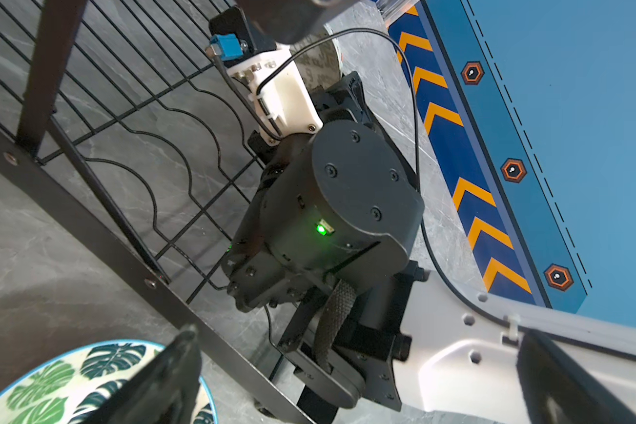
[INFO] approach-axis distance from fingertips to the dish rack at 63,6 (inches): 2.0
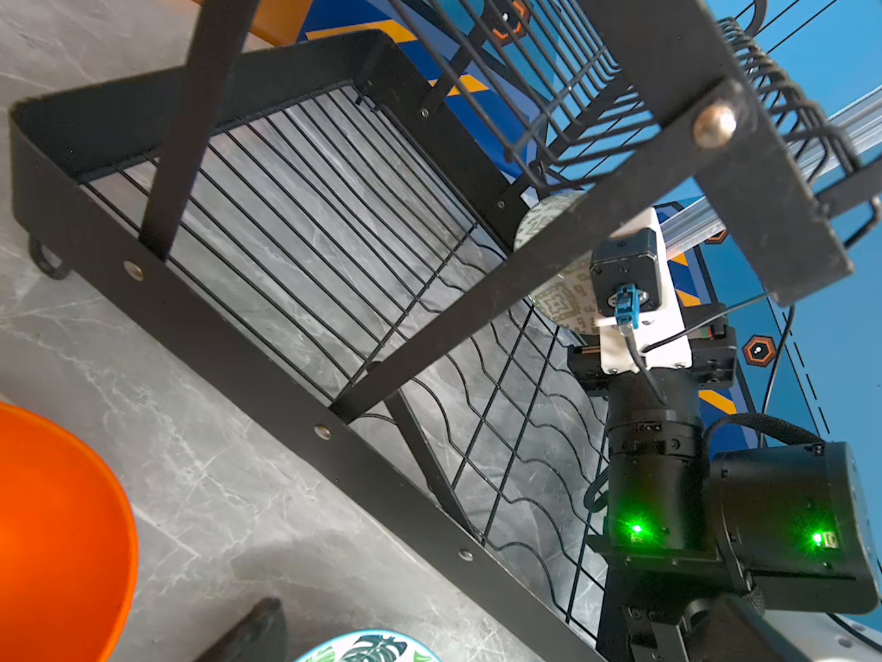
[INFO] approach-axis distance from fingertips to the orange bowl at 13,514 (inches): 2.1
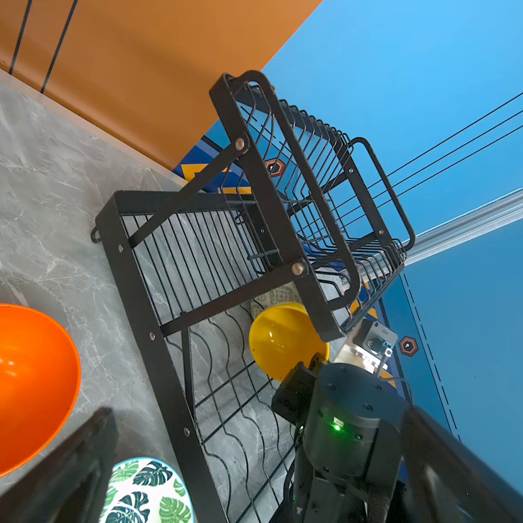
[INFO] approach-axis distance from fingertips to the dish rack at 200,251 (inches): 14.5
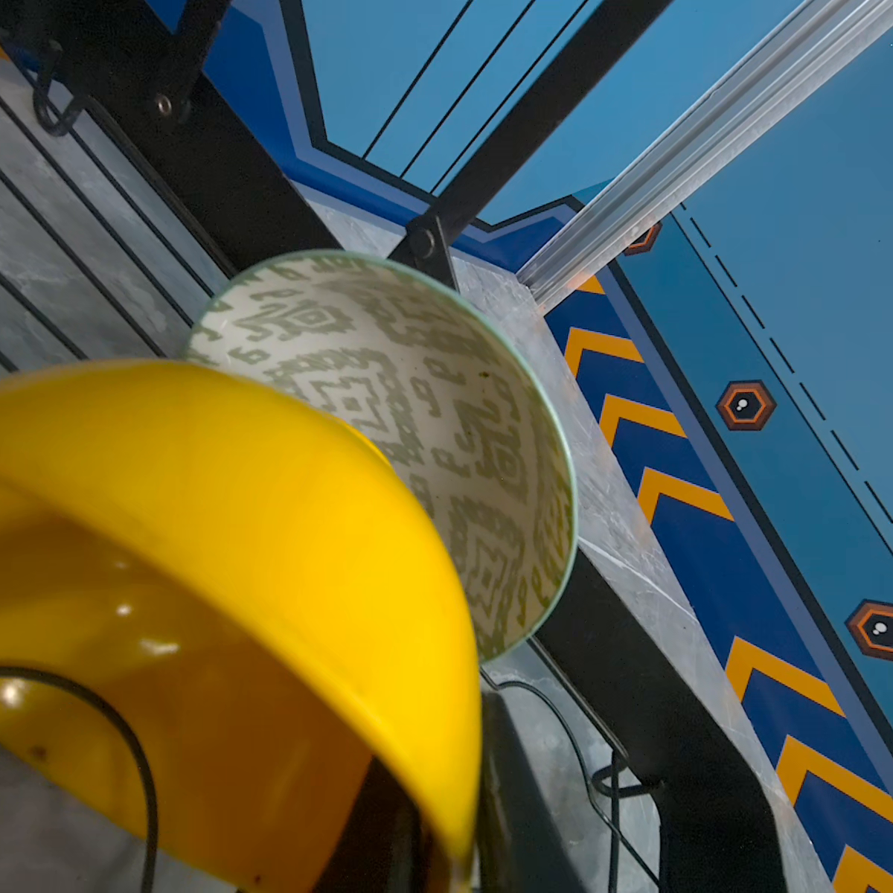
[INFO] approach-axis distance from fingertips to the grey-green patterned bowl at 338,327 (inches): 3.1
